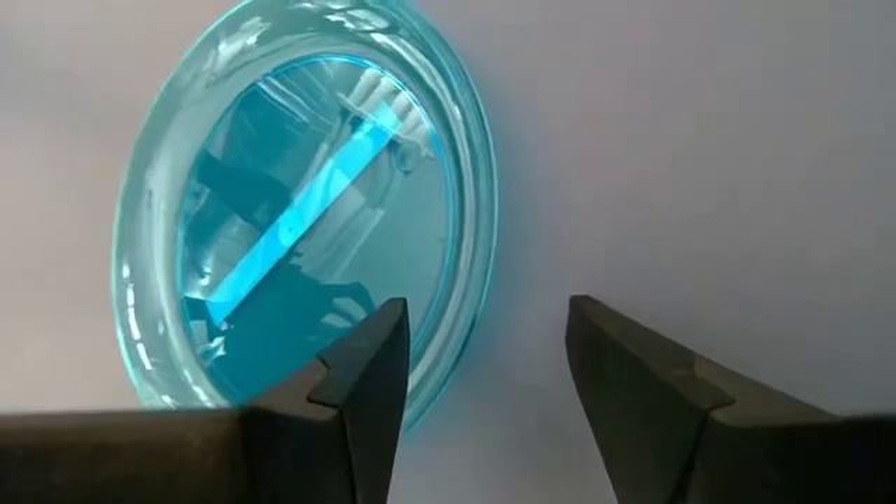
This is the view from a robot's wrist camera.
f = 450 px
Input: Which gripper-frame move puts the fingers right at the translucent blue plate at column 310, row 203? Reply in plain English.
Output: From the current fingertip position, the translucent blue plate is reached by moving 5.8cm left, 1.7cm up and 5.4cm forward.
